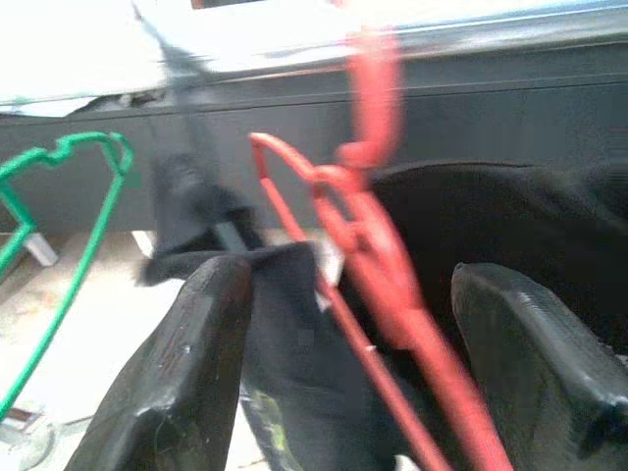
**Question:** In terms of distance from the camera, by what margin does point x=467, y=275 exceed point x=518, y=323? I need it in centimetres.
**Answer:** 2.0

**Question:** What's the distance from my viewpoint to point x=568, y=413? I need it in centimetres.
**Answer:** 6.0

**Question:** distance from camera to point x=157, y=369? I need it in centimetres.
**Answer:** 6.1

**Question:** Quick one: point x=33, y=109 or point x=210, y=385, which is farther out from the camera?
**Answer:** point x=33, y=109

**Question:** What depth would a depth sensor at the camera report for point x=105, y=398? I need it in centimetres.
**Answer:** 6.2

